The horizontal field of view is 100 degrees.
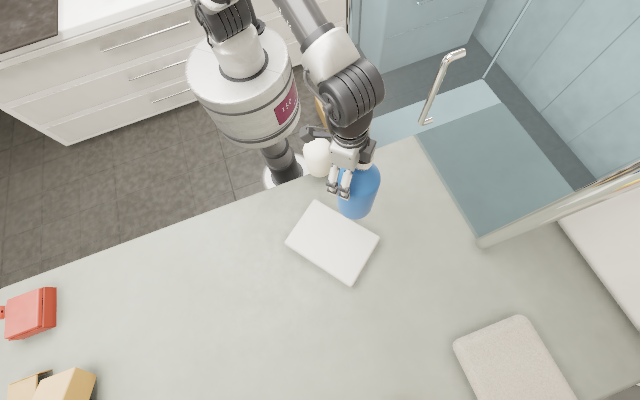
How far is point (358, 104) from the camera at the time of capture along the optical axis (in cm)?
36.4

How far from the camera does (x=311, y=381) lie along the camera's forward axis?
2.666 feet

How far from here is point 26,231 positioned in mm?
2106

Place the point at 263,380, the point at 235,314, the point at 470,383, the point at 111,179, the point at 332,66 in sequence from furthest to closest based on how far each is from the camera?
the point at 111,179, the point at 235,314, the point at 263,380, the point at 470,383, the point at 332,66

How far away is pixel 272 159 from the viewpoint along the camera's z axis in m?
1.32

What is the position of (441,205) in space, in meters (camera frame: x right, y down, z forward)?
(0.436, 0.020, 0.970)

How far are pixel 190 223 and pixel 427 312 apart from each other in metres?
0.89

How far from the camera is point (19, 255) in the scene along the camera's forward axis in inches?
80.25

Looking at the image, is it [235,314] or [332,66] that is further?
[235,314]

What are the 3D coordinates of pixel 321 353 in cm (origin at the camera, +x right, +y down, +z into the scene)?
(0.5, 47.5, 83.7)

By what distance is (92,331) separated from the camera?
3.019 feet

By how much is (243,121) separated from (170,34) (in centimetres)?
150.7

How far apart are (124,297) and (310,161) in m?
0.81

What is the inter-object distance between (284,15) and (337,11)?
2150 mm

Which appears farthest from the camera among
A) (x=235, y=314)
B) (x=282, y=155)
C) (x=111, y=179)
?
(x=111, y=179)

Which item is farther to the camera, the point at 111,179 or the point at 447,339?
the point at 111,179

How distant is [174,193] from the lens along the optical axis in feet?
6.93

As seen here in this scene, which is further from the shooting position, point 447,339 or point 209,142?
point 209,142

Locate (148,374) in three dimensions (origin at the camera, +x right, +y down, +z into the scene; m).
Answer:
(-0.545, 0.554, 0.858)

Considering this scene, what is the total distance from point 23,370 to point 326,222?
1.12 metres

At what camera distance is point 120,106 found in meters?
2.18

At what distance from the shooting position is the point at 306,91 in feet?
7.73

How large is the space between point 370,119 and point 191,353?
90.6cm
